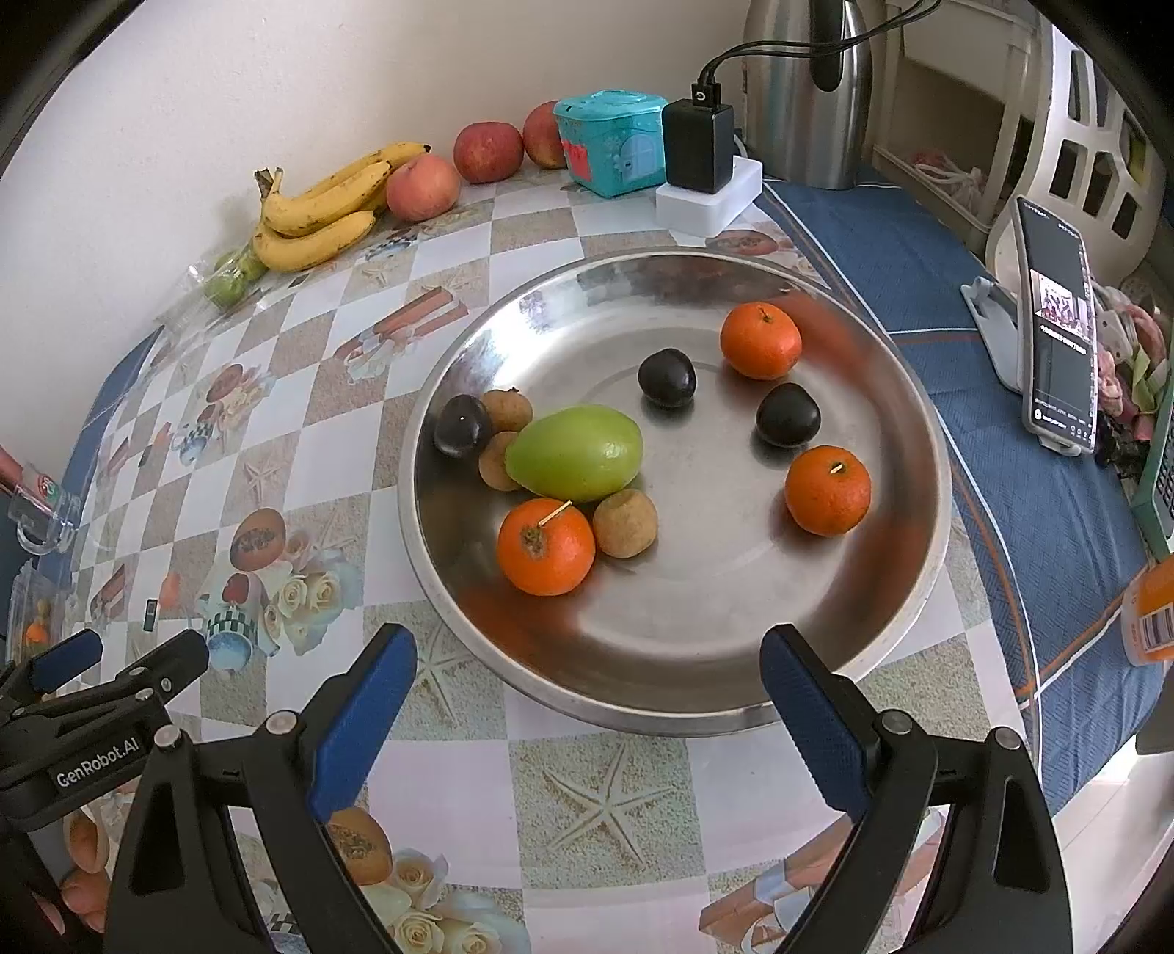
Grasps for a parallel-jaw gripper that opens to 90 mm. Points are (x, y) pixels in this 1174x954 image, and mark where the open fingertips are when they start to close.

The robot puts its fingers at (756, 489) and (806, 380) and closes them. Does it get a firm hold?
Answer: No

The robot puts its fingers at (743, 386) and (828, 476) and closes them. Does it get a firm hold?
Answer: No

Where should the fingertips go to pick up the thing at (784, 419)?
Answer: [[726, 456], [828, 398]]

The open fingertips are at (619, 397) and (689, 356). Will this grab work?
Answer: Yes

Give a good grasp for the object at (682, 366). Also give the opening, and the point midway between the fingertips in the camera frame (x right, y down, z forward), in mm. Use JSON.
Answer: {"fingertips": [[618, 388], [718, 391]], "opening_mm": 48, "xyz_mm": [39, -55, 207]}

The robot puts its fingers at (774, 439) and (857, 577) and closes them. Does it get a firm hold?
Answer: Yes

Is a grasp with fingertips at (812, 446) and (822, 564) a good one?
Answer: Yes

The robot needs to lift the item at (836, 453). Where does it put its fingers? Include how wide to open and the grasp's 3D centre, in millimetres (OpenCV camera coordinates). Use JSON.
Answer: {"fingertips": [[765, 461], [872, 544]], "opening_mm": 59, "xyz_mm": [97, -1, 169]}

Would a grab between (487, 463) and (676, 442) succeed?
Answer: No

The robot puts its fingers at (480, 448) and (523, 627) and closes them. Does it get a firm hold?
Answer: No

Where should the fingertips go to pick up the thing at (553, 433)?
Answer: [[488, 536], [668, 492]]

